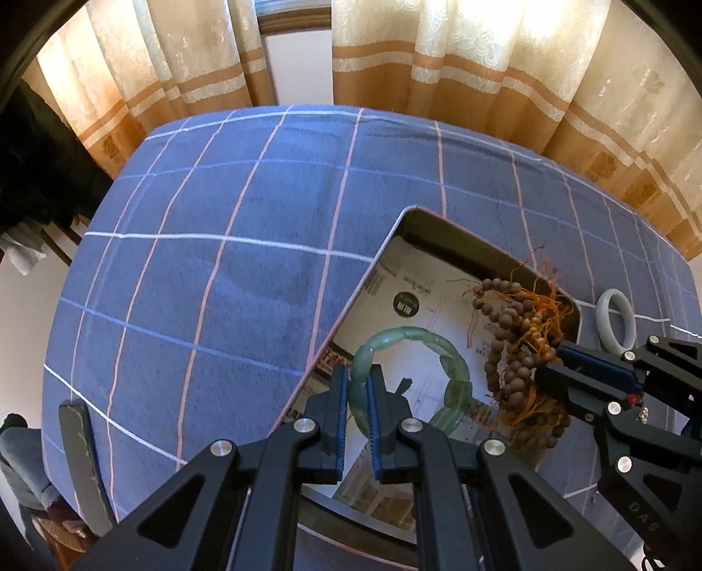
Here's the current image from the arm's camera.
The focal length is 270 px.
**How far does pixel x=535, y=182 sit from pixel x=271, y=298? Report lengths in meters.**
0.302 meters

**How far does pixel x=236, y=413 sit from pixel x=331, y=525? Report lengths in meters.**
0.101 meters

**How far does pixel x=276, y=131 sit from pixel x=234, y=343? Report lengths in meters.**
0.230 meters

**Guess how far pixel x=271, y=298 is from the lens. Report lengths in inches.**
7.4 inches

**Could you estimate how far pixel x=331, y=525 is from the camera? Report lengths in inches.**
5.3 inches

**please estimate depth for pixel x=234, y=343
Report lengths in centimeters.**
17.6 centimeters

